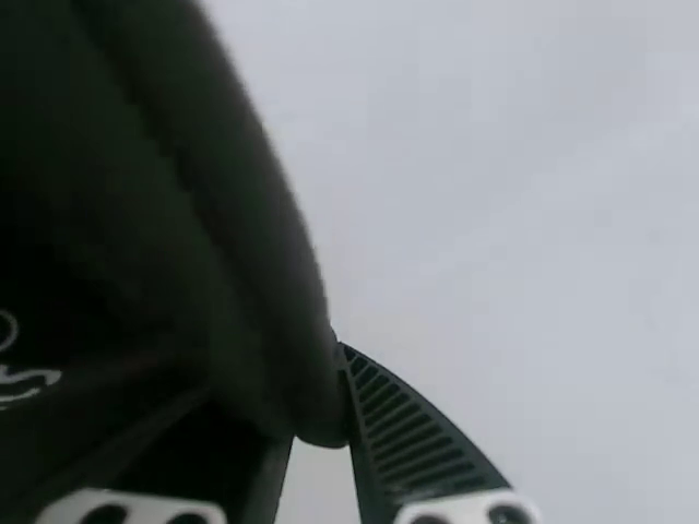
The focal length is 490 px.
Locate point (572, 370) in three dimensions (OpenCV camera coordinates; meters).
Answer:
(0.168, 0.085, 0.391)

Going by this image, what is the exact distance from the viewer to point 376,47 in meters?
0.343

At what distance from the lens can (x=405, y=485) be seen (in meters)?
0.083

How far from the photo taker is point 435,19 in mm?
346

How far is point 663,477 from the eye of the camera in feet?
1.347

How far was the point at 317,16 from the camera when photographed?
33.7cm

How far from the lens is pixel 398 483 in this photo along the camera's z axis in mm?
84

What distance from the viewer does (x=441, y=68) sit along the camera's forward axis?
352mm

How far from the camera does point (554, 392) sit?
39.1 cm

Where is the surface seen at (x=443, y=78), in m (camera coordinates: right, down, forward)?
(0.060, -0.133, 0.354)

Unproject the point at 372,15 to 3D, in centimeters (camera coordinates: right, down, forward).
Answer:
(0.9, -17.0, 34.0)

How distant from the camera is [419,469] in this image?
0.086 meters
